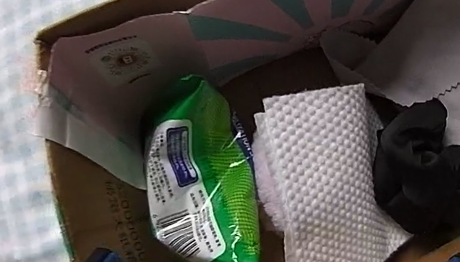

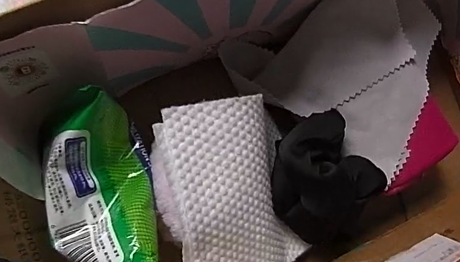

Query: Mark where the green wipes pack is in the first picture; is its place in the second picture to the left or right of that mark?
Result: Left
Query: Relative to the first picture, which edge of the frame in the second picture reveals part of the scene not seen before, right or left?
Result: Right
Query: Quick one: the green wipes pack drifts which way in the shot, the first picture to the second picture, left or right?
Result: Left
